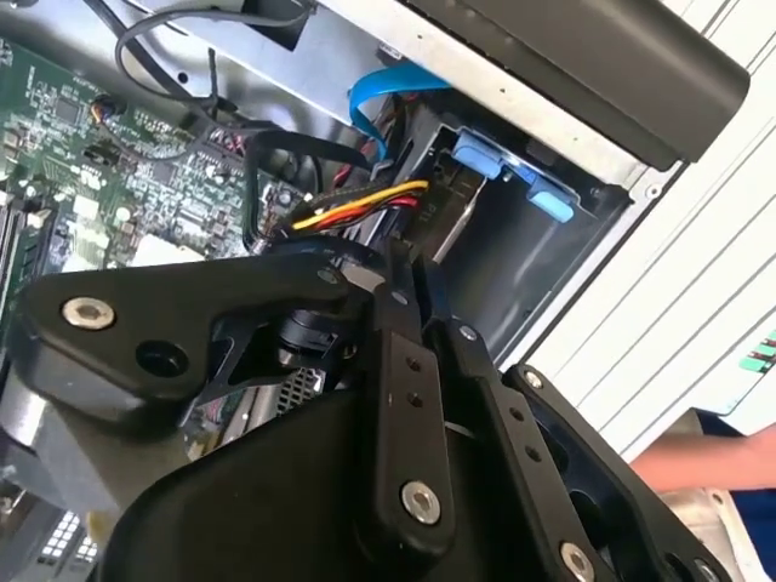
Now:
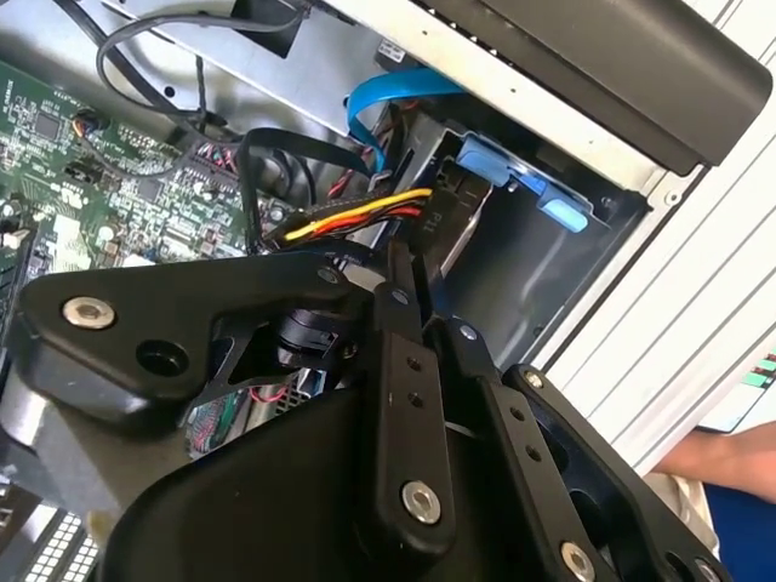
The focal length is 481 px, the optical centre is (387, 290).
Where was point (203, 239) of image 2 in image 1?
[215, 220]
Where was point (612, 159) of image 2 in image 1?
[596, 155]
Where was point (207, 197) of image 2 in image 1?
[219, 180]
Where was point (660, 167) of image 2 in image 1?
[641, 163]
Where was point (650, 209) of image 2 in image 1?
[631, 201]
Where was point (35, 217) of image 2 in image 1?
[56, 198]
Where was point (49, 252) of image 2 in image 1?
[69, 231]
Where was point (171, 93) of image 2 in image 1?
[184, 79]
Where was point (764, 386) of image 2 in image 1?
[763, 370]
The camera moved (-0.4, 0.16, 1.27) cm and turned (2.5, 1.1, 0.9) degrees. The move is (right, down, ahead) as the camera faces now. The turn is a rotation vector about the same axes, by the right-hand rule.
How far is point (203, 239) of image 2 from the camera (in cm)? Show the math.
Same point in image 1: (215, 220)
Lens distortion: small
With the camera's turn undone = (215, 220) rotated by (-2.5, -1.1, -0.9) degrees = (205, 244)
Shift in y = 244 - 239 = 5 px, too small to triangulate
Depth by eye ≈ 29.5 cm
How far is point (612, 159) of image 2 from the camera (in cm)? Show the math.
Same point in image 1: (596, 155)
Lens distortion: small
With the camera's turn undone = (596, 155) rotated by (-2.5, -1.1, -0.9) degrees = (581, 175)
Shift in x = 581 - 612 = -31 px
Pixels from centre = 581 - 387 = 194 px
Depth = (focal length × move right - pixels from centre × move ahead) / shift = (481 × (-0.4) - 194 × 1.27) / (-31) = (-192.4 - 246.38) / (-31) = -438.78 / (-31) = 14.2 cm
